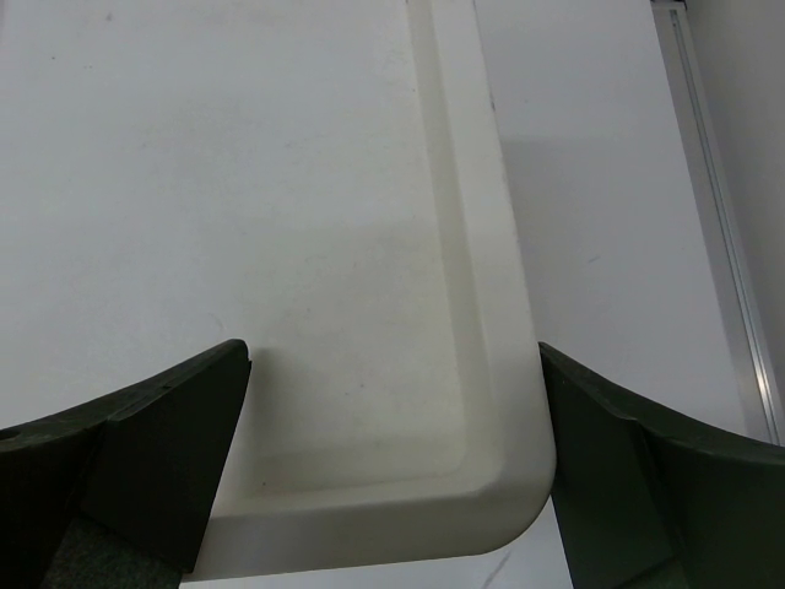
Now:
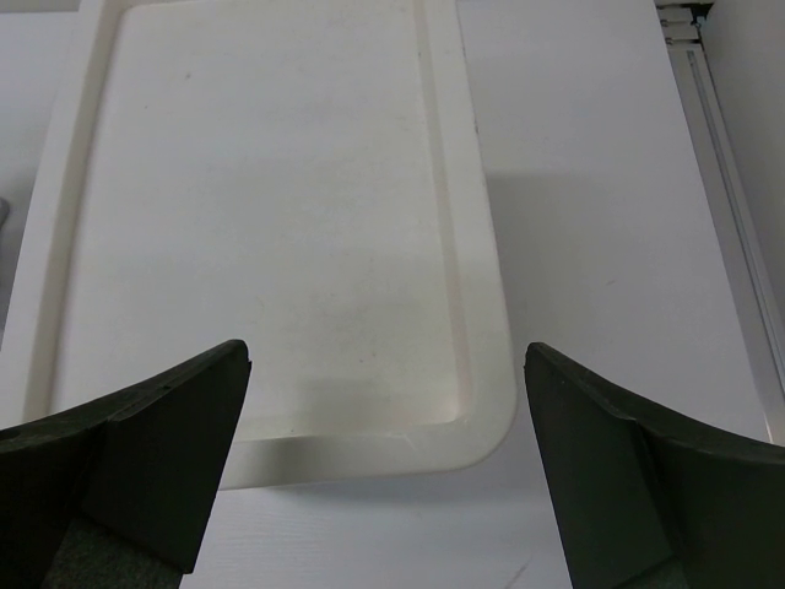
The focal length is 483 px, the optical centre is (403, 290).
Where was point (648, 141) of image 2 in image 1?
[630, 107]
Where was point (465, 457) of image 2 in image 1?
[493, 533]
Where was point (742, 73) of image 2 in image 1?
[726, 35]
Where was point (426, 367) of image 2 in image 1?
[426, 396]
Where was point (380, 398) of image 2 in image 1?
[371, 437]
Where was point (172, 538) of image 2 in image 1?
on the gripper
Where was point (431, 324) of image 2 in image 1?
[430, 341]
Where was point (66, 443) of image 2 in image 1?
on the gripper
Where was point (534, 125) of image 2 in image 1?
[511, 87]
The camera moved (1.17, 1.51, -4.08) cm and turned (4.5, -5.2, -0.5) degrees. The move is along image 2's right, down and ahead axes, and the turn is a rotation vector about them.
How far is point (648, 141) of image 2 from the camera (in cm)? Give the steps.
In image 1: (630, 107)
Lens distortion: small
Without the rotation = (630, 107) rotated by (-4.5, 5.2, 0.5) degrees = (681, 144)
Shift in x = 681 − 648 = 33 px
Pixels from centre = 681 − 403 = 278 px
Depth = (focal length × move right − pixels from centre × move ahead) ÷ shift = (483 × 1.17 − 278 × (-4.08)) ÷ 33 = (565.11 − (-1134.24)) ÷ 33 = 1699.35 ÷ 33 = 51.5 cm
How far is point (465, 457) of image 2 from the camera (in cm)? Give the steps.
In image 1: (493, 533)
Lens distortion: small
Without the rotation = (493, 533) rotated by (-4.5, 5.2, 0.5) degrees = (542, 590)
Shift in y = 590 − 457 = 133 px
Pixels from centre = 590 − 290 = 300 px
Depth = (focal length × move down − pixels from centre × move ahead) ÷ shift = (483 × 1.51 − 300 × (-4.08)) ÷ 133 = (729.33 − (-1224)) ÷ 133 = 1953.33 ÷ 133 = 14.7 cm
